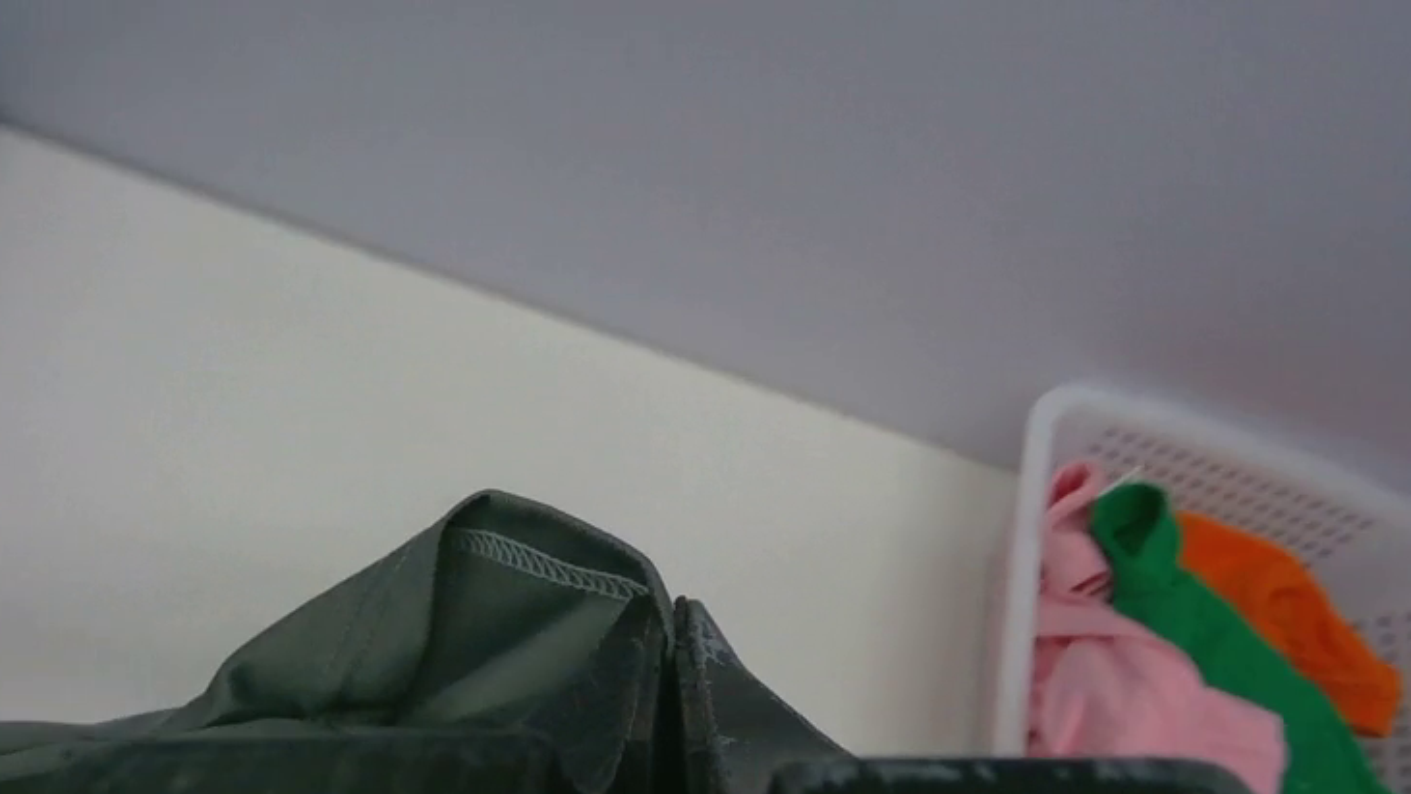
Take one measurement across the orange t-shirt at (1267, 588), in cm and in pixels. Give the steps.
Physical size: about 14.3 cm
Edges: (1187, 510), (1398, 714)
Apparent size = sqrt((1398 - 1187)^2 + (714 - 510)^2) = 293 px
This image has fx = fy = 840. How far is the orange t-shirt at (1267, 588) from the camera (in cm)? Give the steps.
Distance = focal length * physical size / apparent size = 840 * 14.3 / 293 = 41.0 cm
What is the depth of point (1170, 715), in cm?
31.9
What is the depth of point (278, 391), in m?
0.467
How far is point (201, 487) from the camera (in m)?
0.436
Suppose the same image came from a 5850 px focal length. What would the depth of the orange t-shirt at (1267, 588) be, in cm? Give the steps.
Distance = focal length * physical size / apparent size = 5850 * 14.3 / 293 = 285.5 cm
